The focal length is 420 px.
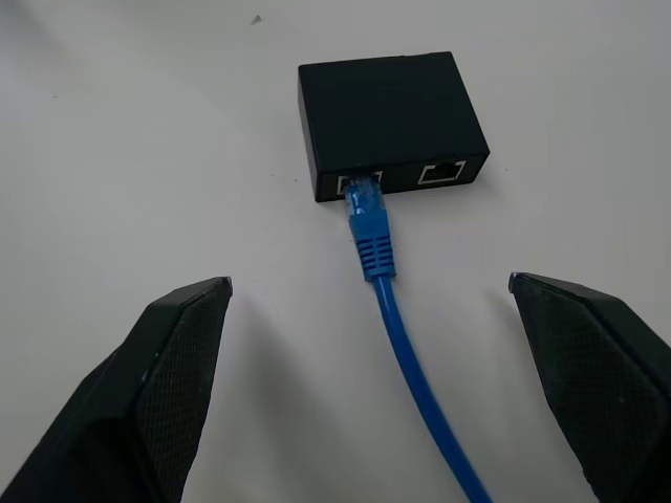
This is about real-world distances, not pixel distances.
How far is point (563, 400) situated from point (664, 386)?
0.024 m

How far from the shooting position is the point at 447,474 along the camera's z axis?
10.2 centimetres

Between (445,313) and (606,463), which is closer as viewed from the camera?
(606,463)

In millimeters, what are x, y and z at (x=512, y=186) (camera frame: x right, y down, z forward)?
(62, -22, 141)

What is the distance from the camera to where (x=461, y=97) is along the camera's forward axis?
13.3 centimetres

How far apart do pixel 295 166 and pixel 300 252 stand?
3.2 centimetres

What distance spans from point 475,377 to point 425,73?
96mm

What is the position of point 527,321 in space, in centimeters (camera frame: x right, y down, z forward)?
(4.5, 1.6, 9.4)

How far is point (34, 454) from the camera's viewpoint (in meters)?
0.054

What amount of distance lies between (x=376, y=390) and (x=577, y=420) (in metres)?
0.049

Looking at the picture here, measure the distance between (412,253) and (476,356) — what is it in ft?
0.116

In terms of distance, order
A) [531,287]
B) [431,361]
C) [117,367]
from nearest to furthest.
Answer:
[117,367] < [531,287] < [431,361]

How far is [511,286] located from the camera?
0.338 ft

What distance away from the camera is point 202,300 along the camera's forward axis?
81 mm

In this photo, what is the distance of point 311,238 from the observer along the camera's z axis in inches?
5.11

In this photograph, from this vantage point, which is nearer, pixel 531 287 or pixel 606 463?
pixel 606 463

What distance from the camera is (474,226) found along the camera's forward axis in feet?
0.439

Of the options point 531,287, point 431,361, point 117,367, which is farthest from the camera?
point 431,361

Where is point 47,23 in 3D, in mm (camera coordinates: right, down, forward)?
(-111, -89, 161)

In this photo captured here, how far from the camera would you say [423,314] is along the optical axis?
120 mm

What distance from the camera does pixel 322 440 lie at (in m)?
0.105

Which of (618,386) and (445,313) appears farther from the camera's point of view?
(445,313)
